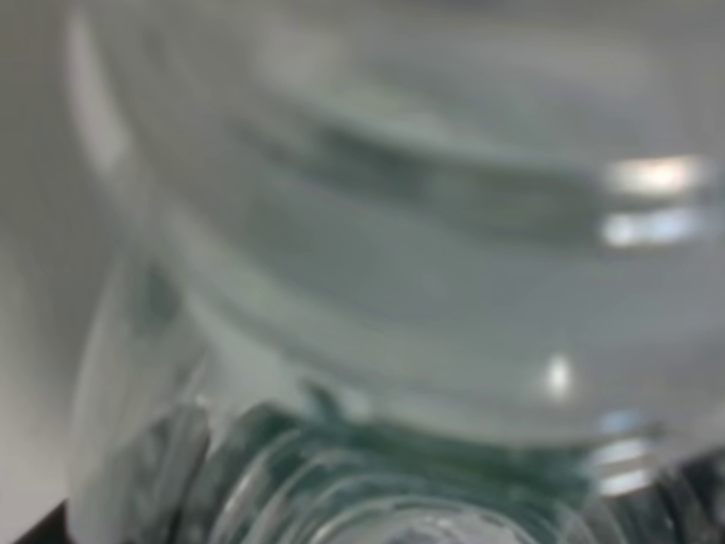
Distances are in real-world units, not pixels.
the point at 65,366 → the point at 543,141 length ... 14.1 cm
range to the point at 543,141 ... 25.6 cm
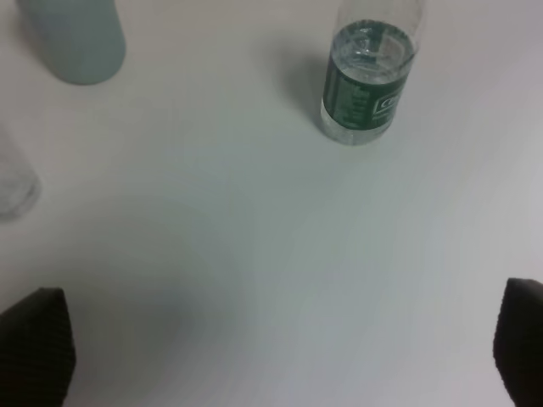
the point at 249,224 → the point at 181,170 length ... 7.1 cm
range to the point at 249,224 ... 37.4 cm
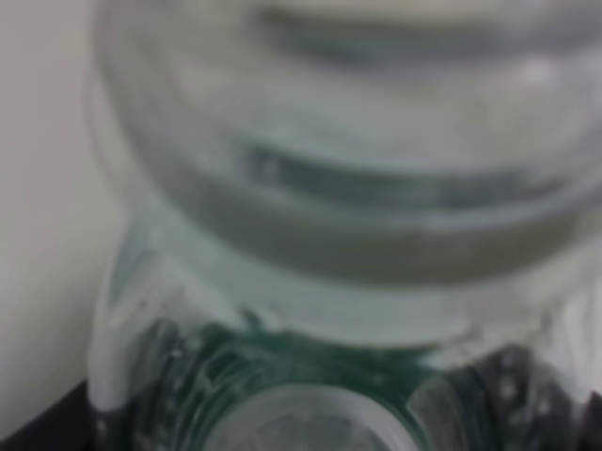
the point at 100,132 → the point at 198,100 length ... 4.6 cm
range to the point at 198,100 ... 25.8 cm
